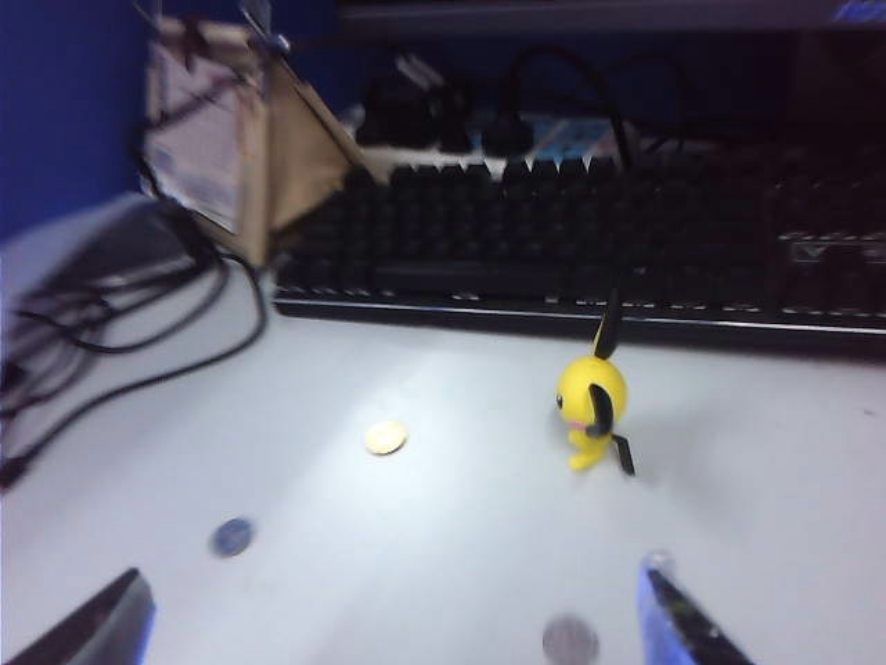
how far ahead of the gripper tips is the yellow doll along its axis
129 mm

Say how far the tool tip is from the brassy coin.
217 mm

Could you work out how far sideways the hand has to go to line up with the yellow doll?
61 mm right

